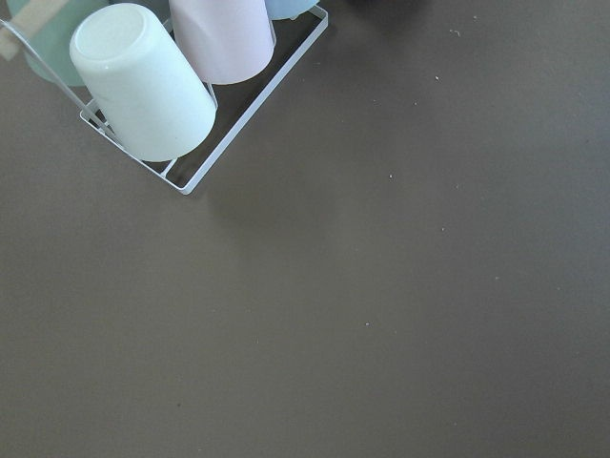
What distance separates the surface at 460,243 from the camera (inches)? 15.2
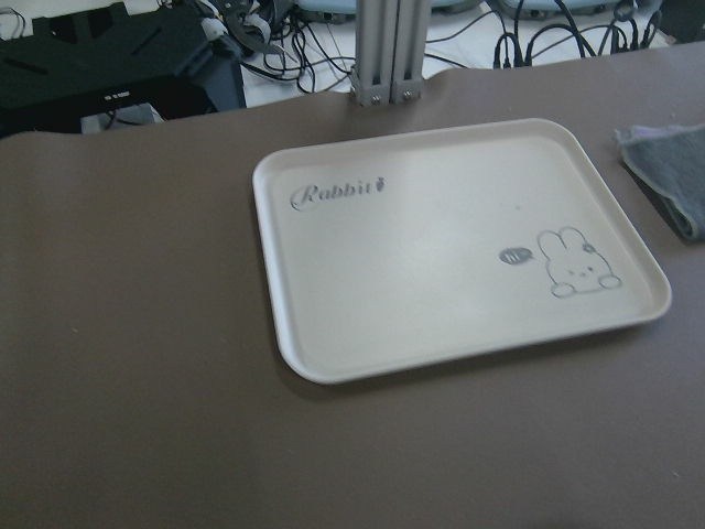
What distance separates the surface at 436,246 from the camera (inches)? 16.8
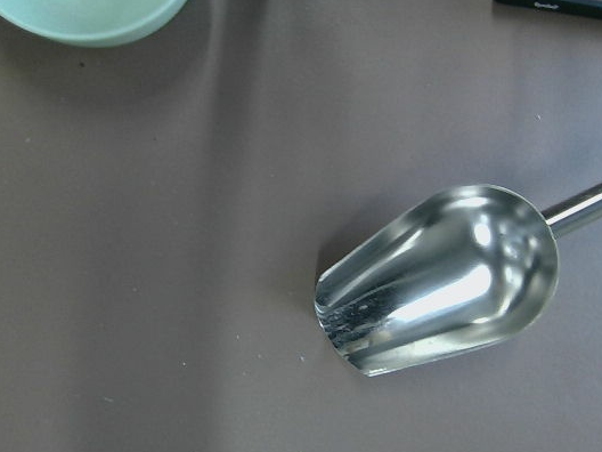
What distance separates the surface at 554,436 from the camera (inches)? 13.6
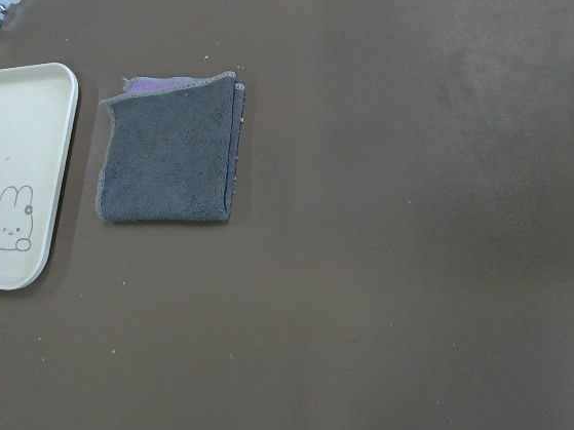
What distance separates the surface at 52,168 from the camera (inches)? 17.7
